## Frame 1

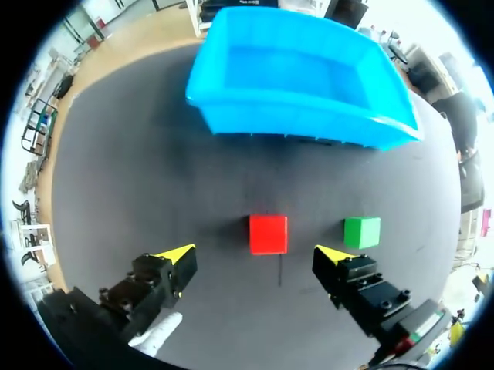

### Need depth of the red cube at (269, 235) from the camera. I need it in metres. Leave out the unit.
0.119

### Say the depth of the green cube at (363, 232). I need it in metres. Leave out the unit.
0.124

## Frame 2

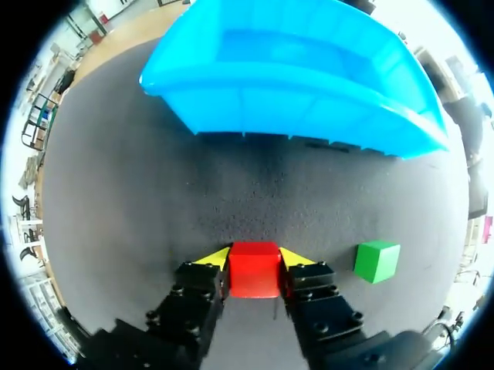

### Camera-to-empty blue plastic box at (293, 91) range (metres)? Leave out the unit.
0.058

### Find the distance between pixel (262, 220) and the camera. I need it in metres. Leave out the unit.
0.110

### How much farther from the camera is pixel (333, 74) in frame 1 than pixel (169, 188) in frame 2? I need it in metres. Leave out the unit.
0.059

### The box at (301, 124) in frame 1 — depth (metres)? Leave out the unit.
0.126

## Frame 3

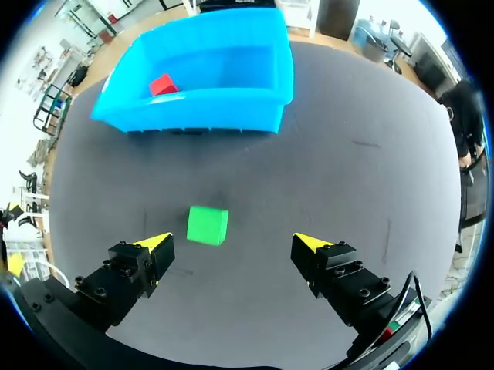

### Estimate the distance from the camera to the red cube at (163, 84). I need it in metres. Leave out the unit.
0.162

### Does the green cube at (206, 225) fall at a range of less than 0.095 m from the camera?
No

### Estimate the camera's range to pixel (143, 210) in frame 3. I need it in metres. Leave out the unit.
0.175

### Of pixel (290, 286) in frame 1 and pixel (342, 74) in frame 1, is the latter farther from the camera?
Yes

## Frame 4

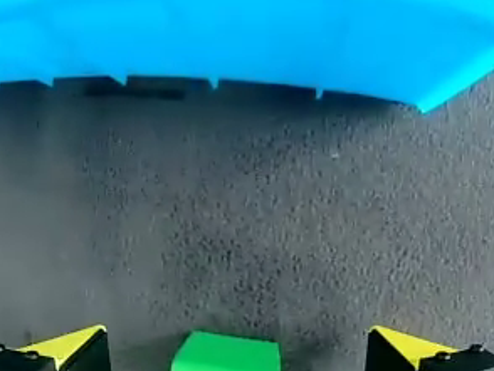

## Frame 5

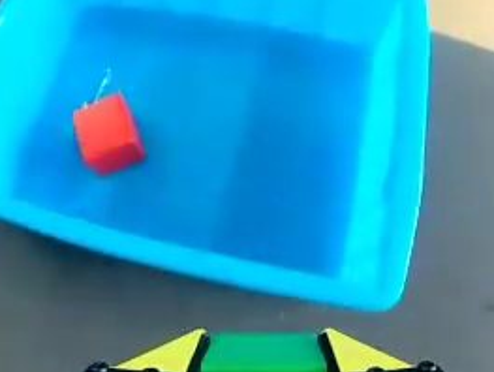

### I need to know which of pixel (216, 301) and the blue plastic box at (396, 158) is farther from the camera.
pixel (216, 301)

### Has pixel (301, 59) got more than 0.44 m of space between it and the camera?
No

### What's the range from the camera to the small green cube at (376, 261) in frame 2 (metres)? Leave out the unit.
0.087

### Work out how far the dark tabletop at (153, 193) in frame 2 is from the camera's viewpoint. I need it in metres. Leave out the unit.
0.106

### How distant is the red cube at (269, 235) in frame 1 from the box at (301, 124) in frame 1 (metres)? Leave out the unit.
0.094

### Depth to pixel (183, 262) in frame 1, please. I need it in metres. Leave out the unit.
0.083

